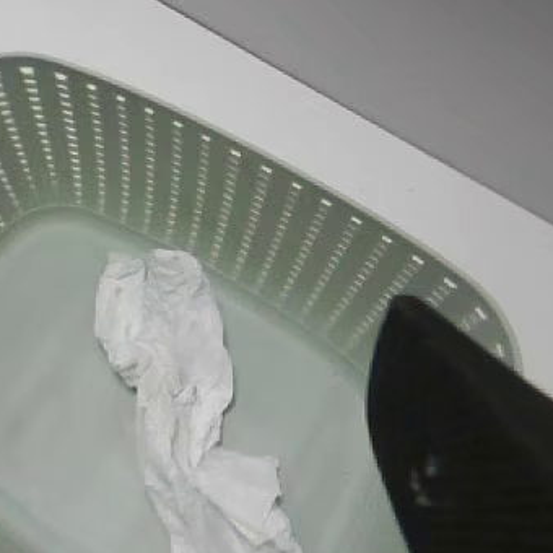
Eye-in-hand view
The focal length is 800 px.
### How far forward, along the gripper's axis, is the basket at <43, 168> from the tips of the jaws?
0.207 m from the fingertips.

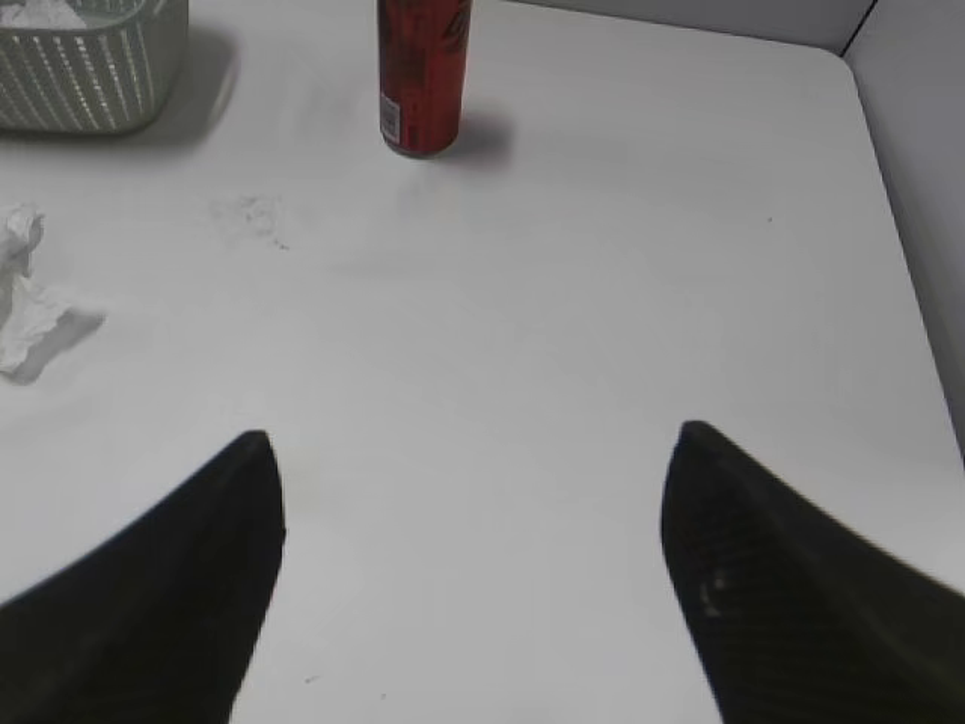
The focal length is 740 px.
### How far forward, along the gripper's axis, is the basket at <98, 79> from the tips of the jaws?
0.371 m from the fingertips.

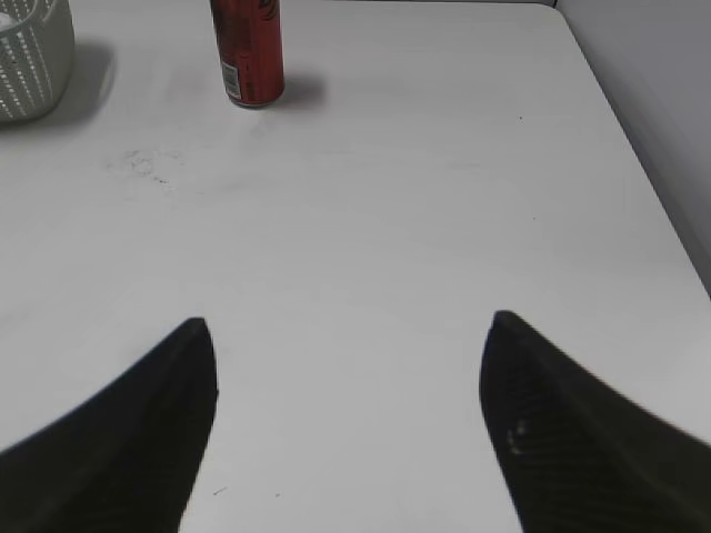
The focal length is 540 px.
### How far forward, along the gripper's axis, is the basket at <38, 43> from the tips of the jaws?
0.367 m from the fingertips.

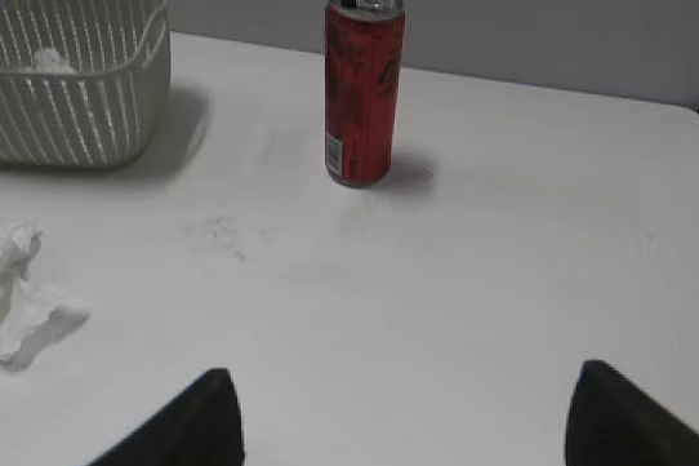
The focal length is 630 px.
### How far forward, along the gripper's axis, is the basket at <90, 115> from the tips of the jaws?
0.372 m from the fingertips.

